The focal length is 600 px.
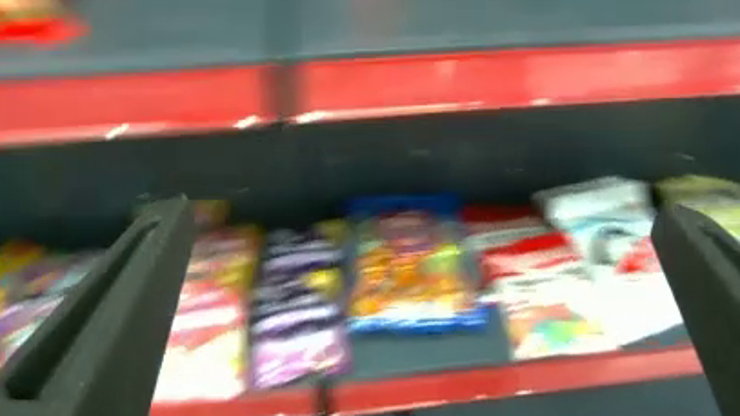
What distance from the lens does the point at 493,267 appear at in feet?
2.50

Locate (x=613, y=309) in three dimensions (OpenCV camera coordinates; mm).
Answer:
(308, 130, 734)

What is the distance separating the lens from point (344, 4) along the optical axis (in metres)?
0.49

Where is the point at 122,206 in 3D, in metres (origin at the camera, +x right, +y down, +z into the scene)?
(-0.363, 0.000, 0.881)

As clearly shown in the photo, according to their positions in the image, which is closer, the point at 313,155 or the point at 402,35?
the point at 402,35

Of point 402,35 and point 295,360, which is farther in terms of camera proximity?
point 295,360

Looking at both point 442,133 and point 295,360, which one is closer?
point 295,360

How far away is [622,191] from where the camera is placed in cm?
83.8

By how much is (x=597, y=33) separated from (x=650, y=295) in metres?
0.43

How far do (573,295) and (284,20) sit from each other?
0.49m

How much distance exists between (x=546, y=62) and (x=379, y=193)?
1.565 ft

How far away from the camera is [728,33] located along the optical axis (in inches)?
17.10

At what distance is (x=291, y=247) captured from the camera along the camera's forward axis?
0.82 m

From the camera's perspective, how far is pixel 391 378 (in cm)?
68.8

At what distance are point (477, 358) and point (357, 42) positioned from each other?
0.43m

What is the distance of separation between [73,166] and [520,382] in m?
0.67

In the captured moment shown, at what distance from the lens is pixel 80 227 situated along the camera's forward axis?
90.3 cm

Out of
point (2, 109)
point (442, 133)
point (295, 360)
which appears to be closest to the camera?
point (2, 109)

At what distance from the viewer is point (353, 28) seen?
45.5 centimetres

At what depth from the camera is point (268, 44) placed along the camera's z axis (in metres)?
0.44

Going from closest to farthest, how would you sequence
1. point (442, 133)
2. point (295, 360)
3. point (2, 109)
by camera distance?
point (2, 109) → point (295, 360) → point (442, 133)

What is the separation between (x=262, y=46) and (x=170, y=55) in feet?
0.21

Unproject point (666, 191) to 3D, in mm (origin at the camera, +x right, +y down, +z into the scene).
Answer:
(452, -23, 895)
